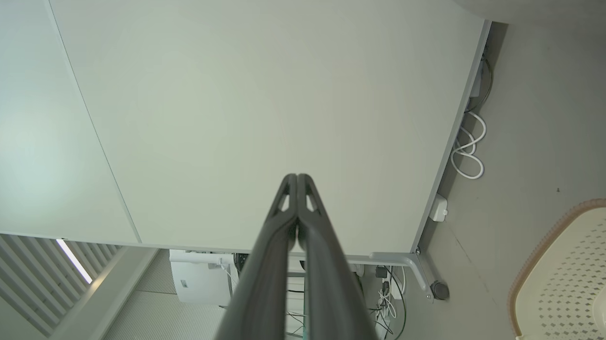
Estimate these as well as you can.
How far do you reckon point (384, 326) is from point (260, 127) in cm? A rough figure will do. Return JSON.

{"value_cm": 143}

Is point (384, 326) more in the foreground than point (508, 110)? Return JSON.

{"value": false}

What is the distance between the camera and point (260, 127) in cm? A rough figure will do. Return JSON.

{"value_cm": 73}

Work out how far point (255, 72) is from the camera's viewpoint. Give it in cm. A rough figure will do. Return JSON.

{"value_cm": 65}

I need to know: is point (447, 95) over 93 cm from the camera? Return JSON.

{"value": false}

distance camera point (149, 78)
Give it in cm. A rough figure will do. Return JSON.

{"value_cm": 65}

